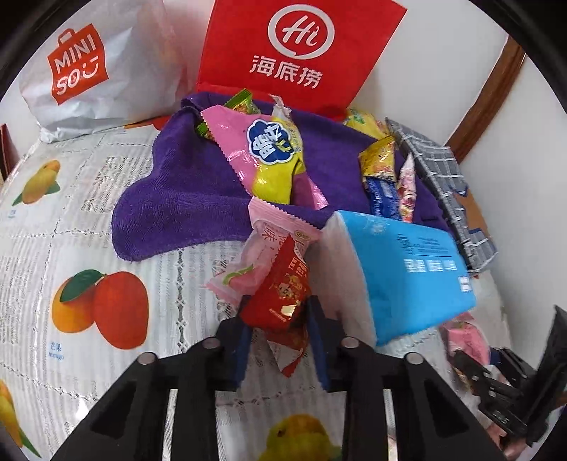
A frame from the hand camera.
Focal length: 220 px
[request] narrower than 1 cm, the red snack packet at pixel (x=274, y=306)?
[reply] Nope.
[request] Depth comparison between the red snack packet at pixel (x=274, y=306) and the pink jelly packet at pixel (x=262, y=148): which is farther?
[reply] The pink jelly packet.
